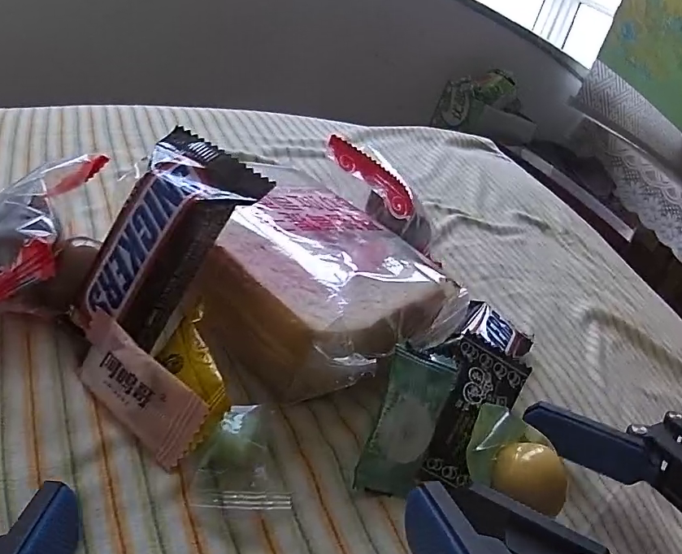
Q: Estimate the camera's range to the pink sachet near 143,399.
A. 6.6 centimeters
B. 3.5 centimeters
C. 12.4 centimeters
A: C.
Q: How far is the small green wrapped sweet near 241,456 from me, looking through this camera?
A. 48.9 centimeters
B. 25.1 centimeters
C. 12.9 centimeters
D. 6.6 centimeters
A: C.
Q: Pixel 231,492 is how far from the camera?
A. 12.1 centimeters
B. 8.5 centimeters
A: A.
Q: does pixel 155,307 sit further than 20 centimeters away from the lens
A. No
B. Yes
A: A.
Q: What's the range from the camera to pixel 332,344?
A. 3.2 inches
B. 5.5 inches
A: B.
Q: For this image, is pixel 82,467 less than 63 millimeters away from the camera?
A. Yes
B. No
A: B.
